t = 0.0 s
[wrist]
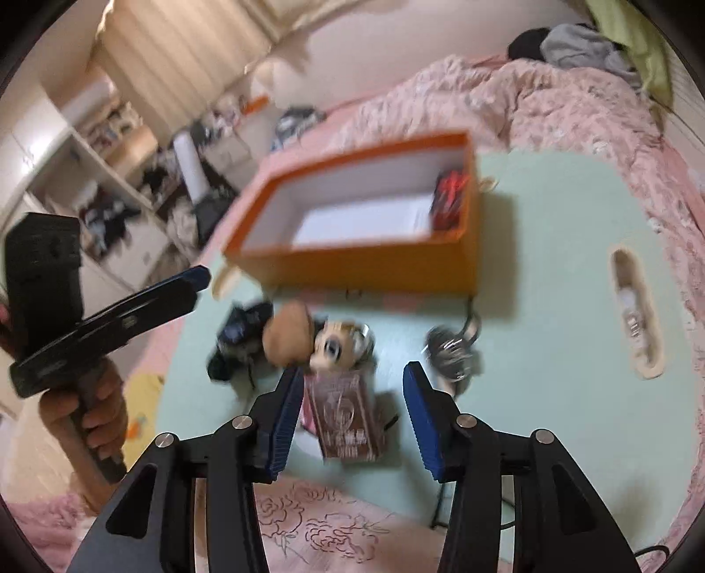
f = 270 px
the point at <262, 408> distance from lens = 8 centimetres
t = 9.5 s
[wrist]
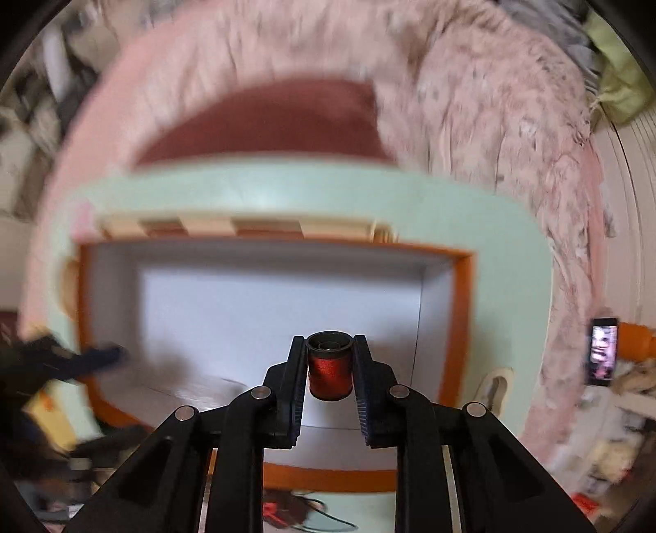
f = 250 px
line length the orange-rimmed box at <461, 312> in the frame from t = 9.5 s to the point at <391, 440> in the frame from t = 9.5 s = 12 centimetres
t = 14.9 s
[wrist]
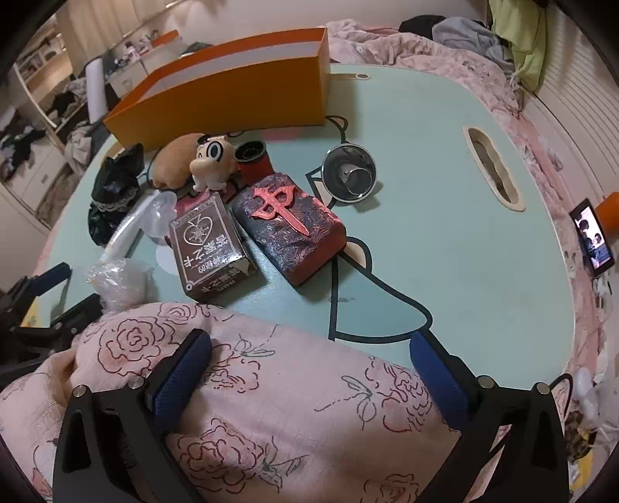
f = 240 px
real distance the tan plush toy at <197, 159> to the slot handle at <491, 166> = 24 centimetres
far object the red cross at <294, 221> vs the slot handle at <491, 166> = the slot handle
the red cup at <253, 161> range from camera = 14 centimetres
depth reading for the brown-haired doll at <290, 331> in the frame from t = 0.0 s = 20 centimetres
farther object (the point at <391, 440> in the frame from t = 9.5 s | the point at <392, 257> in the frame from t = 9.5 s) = the point at <392, 257> in the frame from t = 9.5 s
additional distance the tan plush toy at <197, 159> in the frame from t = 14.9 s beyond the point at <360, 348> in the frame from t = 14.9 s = 2 centimetres
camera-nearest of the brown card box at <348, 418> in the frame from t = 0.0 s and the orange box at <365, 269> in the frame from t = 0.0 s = the brown card box
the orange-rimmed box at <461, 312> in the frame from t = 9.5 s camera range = 16 centimetres
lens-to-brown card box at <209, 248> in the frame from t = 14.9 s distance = 12 centimetres
